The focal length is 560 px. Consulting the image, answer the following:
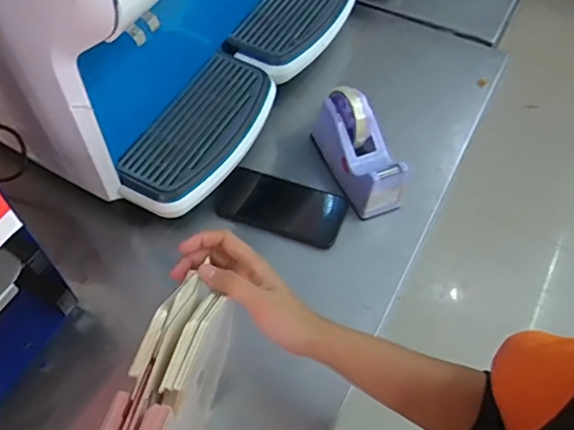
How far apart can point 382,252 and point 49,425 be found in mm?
470

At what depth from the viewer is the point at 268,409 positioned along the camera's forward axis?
738 mm

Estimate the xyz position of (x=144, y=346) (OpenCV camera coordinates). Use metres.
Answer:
(-0.097, 0.089, 0.370)

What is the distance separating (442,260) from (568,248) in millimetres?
427

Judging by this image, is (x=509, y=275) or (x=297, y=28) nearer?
(x=297, y=28)

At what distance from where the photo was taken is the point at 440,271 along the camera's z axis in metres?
2.04

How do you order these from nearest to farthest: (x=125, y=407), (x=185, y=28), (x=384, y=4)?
1. (x=125, y=407)
2. (x=185, y=28)
3. (x=384, y=4)

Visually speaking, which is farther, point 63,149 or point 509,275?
point 509,275

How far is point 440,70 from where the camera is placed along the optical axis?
952mm

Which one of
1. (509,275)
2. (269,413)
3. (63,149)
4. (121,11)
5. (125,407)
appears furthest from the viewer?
(509,275)

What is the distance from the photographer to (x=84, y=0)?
0.41 m

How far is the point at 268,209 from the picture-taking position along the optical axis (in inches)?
30.28

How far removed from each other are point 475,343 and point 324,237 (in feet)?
5.01

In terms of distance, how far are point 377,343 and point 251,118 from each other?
394 millimetres

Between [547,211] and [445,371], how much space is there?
6.054 feet

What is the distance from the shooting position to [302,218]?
75.0 cm

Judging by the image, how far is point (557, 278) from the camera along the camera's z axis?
192.5 cm

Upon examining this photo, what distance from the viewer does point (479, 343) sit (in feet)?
6.77

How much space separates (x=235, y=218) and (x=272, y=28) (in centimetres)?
29.9

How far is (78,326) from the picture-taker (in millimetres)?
706

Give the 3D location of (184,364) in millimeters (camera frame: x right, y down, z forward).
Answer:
(-68, 99, 365)

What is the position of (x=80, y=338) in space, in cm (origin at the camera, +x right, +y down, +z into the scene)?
(-26.7, 15.9, 70.0)

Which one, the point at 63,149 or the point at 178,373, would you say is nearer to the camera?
the point at 178,373
